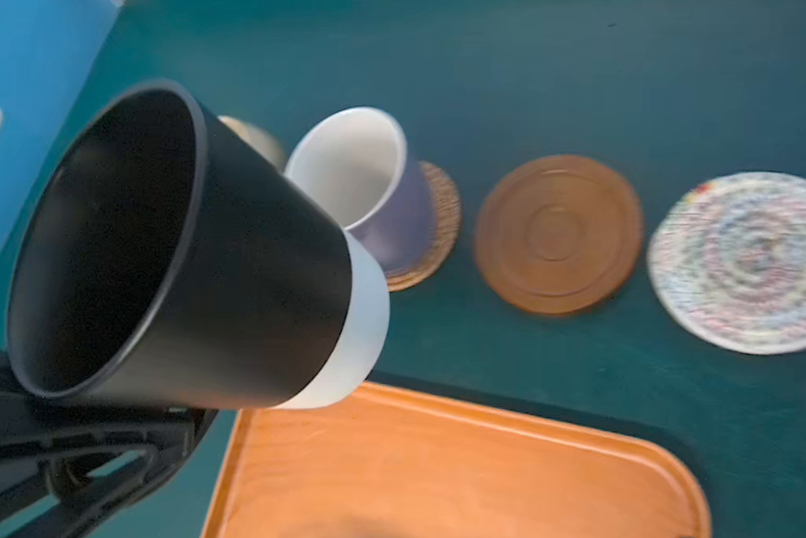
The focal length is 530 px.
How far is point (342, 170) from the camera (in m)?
0.379
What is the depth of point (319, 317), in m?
0.175
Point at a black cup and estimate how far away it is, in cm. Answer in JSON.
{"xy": [189, 252], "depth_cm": 12.7}
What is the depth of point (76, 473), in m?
0.158
